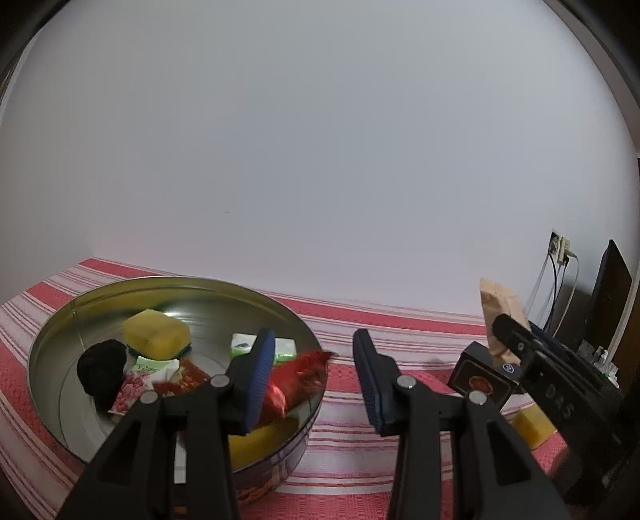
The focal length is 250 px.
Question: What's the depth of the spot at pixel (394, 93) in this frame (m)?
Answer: 0.355

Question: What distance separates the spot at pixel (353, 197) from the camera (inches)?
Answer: 16.9

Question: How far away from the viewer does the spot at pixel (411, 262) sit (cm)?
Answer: 47.8

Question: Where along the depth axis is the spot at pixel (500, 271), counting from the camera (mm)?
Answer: 503

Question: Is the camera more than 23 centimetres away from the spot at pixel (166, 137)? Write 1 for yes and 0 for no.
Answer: 1

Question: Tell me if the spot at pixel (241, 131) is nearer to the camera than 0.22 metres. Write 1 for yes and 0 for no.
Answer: 0

